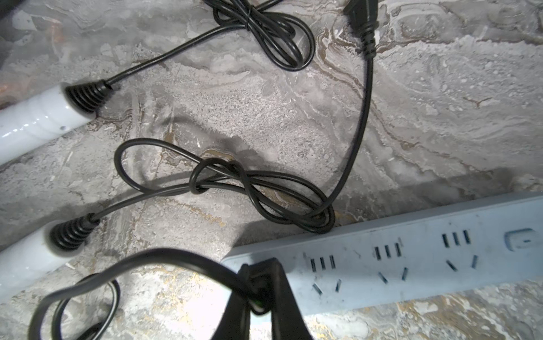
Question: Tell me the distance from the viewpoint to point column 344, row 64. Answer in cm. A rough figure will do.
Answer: 17 cm.

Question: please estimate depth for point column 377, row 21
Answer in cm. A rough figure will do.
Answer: 16 cm.

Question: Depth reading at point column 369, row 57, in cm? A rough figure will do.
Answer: 16 cm.

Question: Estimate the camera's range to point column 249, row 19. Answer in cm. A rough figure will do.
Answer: 16 cm.

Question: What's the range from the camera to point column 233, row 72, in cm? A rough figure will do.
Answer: 18 cm.

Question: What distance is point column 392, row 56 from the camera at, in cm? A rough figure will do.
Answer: 17 cm.

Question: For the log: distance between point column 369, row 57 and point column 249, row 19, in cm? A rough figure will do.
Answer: 11 cm.

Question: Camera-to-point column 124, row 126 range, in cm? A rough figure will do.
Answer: 18 cm.

